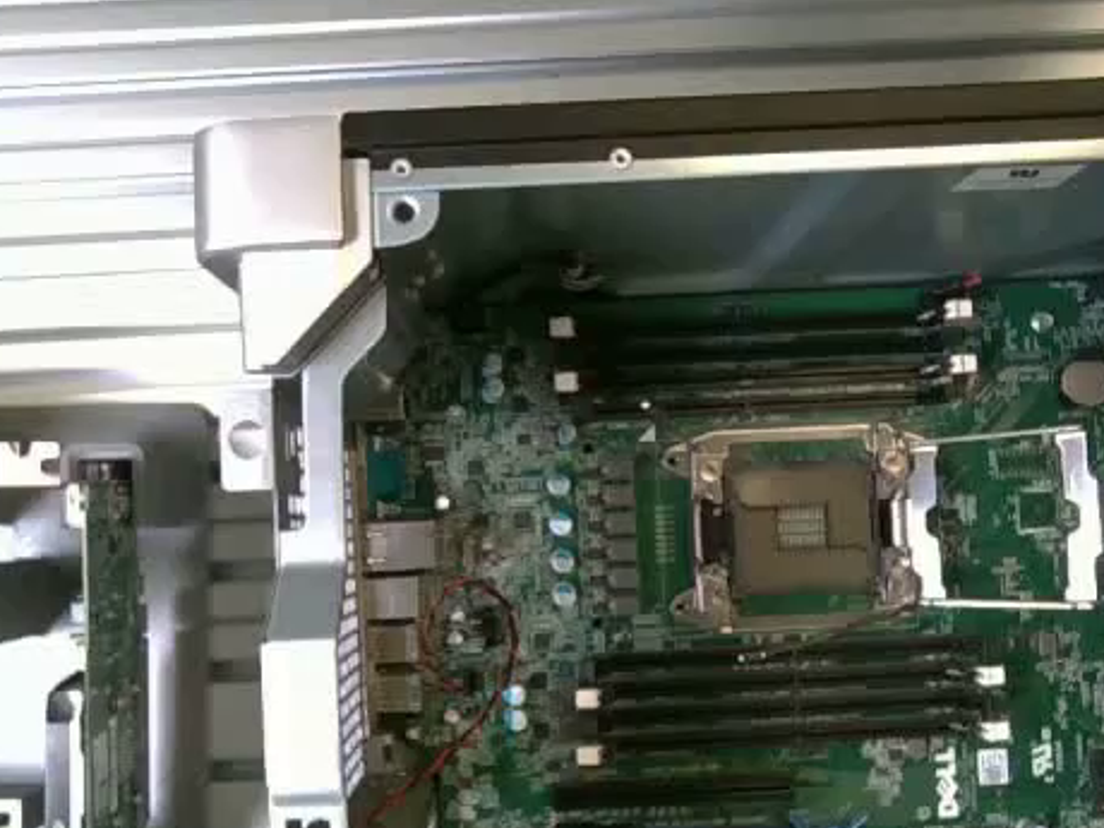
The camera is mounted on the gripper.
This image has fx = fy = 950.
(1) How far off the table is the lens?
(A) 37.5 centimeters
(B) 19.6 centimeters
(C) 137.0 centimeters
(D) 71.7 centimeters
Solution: A
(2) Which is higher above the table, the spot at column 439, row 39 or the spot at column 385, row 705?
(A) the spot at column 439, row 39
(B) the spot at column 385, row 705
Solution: B
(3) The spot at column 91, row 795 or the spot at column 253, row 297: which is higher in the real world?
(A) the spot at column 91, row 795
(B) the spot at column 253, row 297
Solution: B
